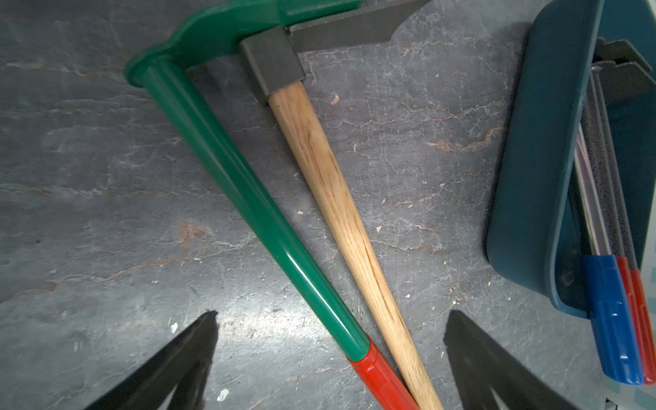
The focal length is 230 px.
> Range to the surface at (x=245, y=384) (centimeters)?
About 16.9 centimeters from the camera.
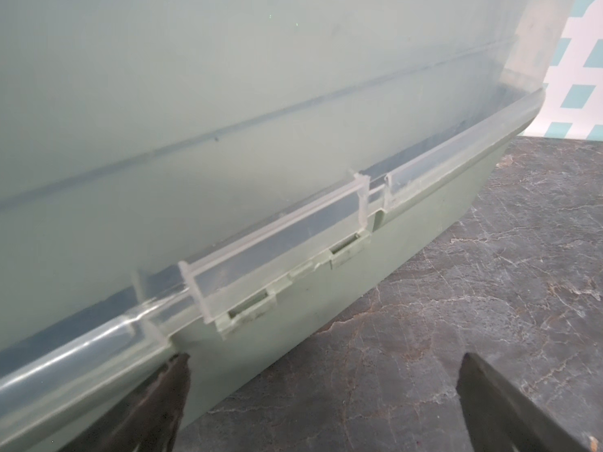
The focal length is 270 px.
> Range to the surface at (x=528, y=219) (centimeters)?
About 25.5 centimeters from the camera.
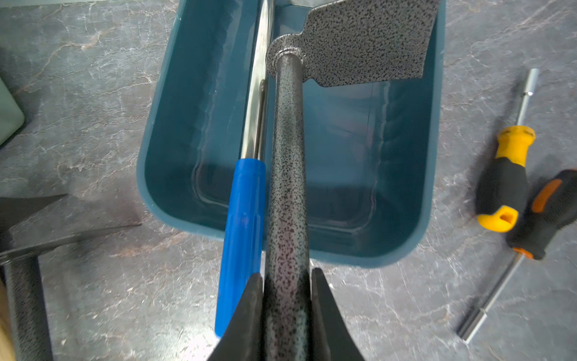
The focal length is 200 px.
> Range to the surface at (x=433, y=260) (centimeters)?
About 22.1 centimeters from the camera.
